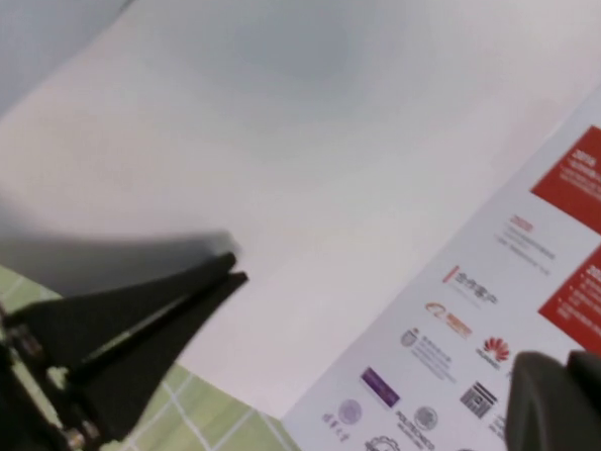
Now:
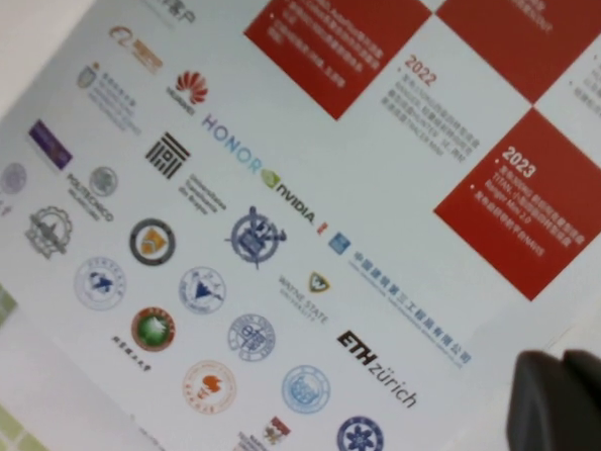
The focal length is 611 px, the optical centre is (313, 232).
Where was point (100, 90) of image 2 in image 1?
[421, 348]
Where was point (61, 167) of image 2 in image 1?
[390, 405]
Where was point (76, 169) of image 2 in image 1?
[403, 407]
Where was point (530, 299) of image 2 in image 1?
out of view
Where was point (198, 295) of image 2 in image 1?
out of view
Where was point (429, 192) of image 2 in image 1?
out of view
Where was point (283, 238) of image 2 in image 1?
out of view
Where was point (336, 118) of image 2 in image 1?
out of view
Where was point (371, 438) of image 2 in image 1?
out of view
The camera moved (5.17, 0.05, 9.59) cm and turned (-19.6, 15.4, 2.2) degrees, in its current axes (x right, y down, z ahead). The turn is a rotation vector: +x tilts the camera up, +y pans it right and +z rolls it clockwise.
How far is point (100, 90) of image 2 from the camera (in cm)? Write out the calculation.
Match in image 1: (421, 348)
Lens distortion: small
With the camera's turn undone = (421, 348) rotated by (19.6, -15.4, -2.2) degrees = (254, 135)
Disparity in x = 254 - 100 = 154 px
Pixels from centre = 254 - 313 = -59 px
Depth = (focal length * move right - pixels from centre * move ahead) / disparity = (611 * 5.17 - (-59) * 9.59) / 154 = (3158.87 - (-565.81)) / 154 = 3724.68 / 154 = 24.2 cm
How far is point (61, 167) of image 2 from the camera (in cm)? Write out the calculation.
Match in image 1: (390, 405)
Lens distortion: small
With the camera's turn undone = (390, 405) rotated by (19.6, -15.4, -2.2) degrees = (226, 191)
Disparity in x = 226 - 61 = 165 px
Pixels from centre = 226 - 313 = -87 px
Depth = (focal length * move right - pixels from centre * move ahead) / disparity = (611 * 5.17 - (-87) * 9.59) / 165 = (3158.87 - (-834.33)) / 165 = 3993.2 / 165 = 24.2 cm
